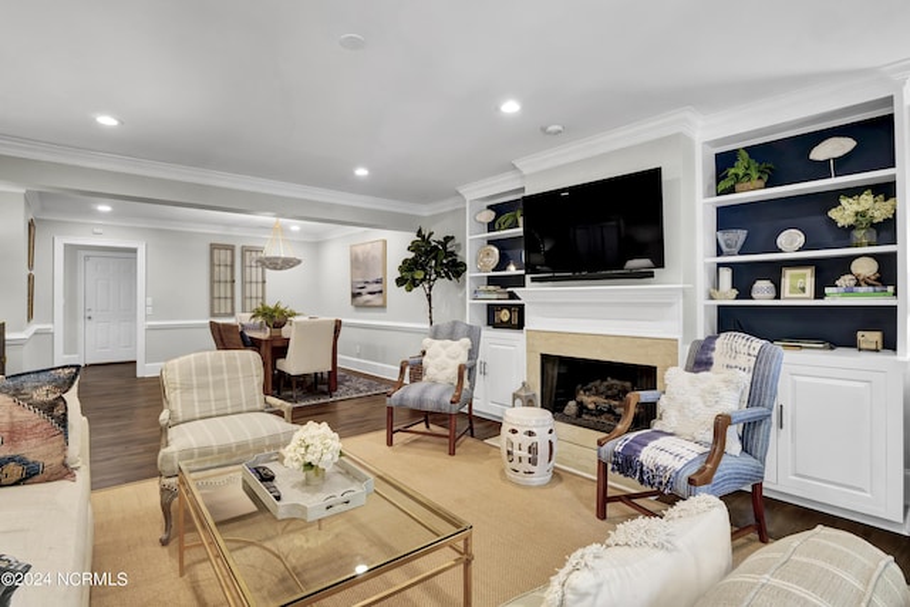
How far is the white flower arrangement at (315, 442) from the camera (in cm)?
197.3
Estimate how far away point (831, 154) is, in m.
2.748
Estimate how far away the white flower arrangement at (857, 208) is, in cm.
262.5
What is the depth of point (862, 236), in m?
2.650
